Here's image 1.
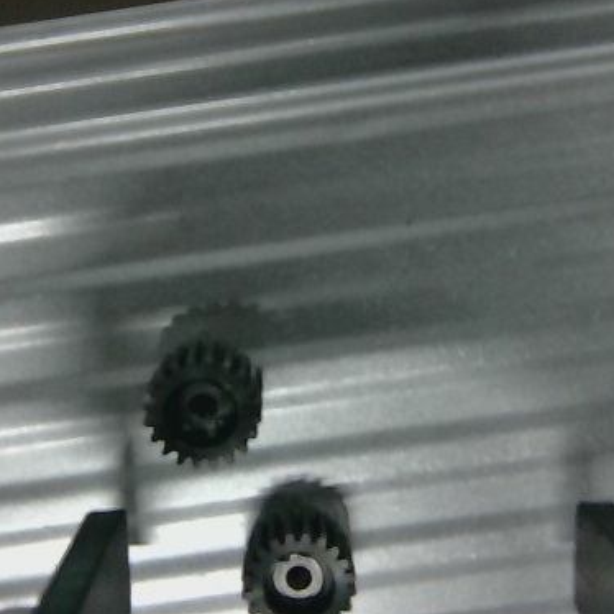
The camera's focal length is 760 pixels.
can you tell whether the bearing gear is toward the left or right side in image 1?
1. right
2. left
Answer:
2.
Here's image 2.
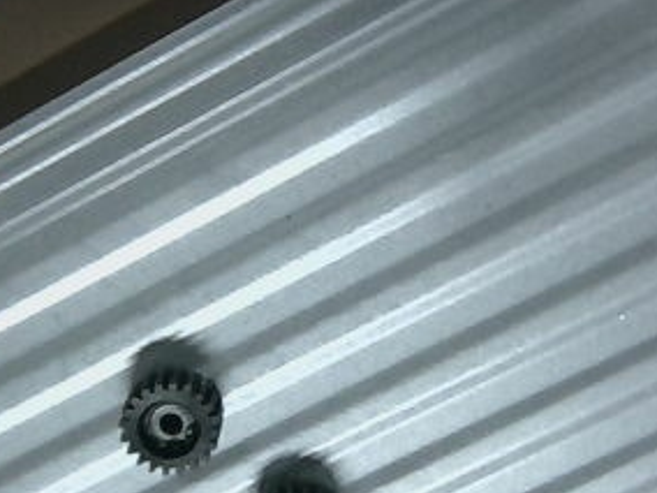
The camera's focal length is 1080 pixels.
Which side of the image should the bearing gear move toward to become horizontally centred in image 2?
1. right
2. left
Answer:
1.
